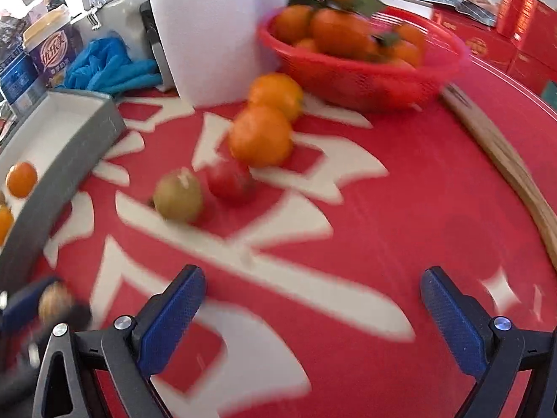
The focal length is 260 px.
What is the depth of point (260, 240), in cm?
12.4
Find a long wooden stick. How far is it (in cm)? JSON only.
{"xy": [505, 158], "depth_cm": 14.8}
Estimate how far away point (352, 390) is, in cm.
8.4
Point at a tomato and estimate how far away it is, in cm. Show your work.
Position in the image: (229, 177)
Opposite edges: (230, 159), (230, 201)
Size in pixels = 201 - 159 = 42 px
Physical size ≈ 2.1 cm
Distance from the camera = focal length * physical size / size in pixels = 260 * 2.1 / 42 = 13.0 cm
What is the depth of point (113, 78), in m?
0.18
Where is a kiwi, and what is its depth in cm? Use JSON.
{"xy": [177, 196], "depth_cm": 11.6}
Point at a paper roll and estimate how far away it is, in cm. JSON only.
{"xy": [208, 17], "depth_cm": 13.0}
